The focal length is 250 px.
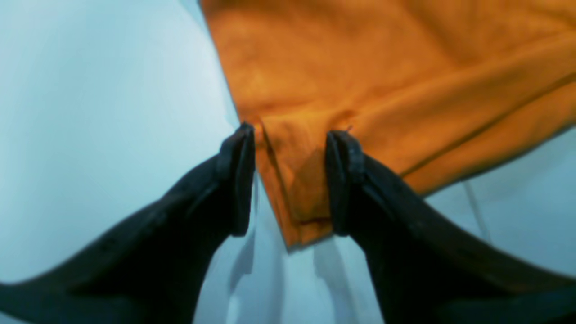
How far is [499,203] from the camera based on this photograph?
0.526ft

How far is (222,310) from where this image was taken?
151mm

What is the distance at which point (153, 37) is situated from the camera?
0.495ft

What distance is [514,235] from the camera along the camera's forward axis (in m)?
0.160

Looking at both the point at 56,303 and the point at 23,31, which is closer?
the point at 56,303

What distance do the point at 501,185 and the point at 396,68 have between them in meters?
0.105

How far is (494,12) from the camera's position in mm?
150

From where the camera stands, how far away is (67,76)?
0.146 m

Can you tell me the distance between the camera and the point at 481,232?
0.159m

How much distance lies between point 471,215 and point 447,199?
2.1 centimetres

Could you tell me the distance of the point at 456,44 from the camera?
5.81 inches

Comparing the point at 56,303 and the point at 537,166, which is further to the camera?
the point at 537,166

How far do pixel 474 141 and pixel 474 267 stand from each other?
0.123m

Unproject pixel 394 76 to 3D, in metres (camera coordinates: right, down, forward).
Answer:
(0.061, -0.052, 0.145)

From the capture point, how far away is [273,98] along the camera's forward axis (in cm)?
13.7

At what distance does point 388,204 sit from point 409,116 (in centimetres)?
8.7

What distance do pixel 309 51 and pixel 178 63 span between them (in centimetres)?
8.2

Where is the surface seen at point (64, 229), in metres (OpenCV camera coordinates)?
(-0.136, 0.039, 0.143)

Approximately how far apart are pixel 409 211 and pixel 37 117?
205 millimetres

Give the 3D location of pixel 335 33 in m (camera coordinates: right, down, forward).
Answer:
(0.026, -0.079, 0.147)
